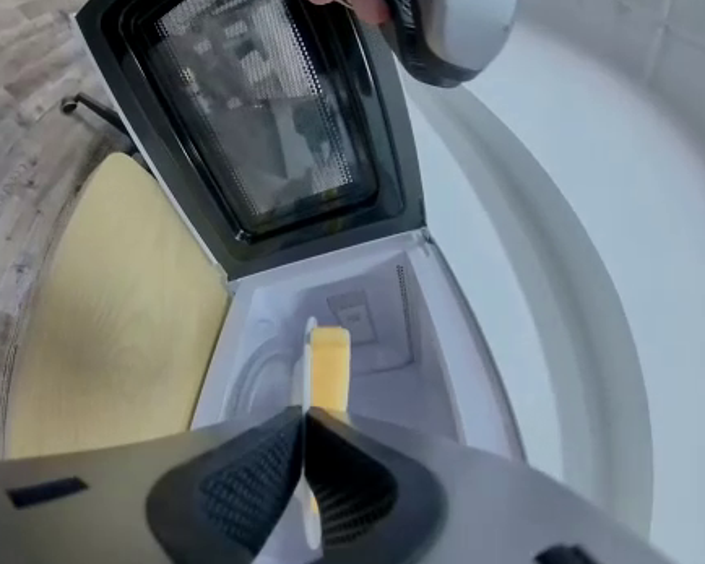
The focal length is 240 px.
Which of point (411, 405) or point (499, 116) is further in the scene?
point (499, 116)

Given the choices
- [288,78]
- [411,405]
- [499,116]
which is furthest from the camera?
[499,116]

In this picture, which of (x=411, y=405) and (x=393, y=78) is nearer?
(x=393, y=78)

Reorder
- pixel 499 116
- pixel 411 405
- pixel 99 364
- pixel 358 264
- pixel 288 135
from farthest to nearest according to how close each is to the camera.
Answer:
1. pixel 499 116
2. pixel 411 405
3. pixel 358 264
4. pixel 288 135
5. pixel 99 364

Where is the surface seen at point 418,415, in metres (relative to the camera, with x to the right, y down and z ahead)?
(0.114, 0.216, 0.375)

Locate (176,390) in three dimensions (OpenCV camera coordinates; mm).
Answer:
(-156, 100, 174)

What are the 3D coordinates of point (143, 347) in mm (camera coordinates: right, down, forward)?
(-172, 55, 155)

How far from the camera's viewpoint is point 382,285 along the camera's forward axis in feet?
0.975

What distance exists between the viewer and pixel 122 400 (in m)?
0.123

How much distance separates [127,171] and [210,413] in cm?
24.1

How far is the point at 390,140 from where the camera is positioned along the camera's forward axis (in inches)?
7.83

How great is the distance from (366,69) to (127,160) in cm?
23.3

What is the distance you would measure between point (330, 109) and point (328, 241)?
128mm

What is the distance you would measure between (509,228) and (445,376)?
778mm

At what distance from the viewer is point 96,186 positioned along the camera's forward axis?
0.426ft

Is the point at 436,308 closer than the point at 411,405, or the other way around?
the point at 436,308

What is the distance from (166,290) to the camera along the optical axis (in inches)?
7.51

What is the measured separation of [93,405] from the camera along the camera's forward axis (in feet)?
0.328

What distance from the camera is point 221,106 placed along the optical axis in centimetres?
17.5

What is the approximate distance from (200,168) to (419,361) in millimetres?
414

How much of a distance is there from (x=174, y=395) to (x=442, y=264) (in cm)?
27.5

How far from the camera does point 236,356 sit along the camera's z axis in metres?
0.209

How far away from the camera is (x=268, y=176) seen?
0.734 feet
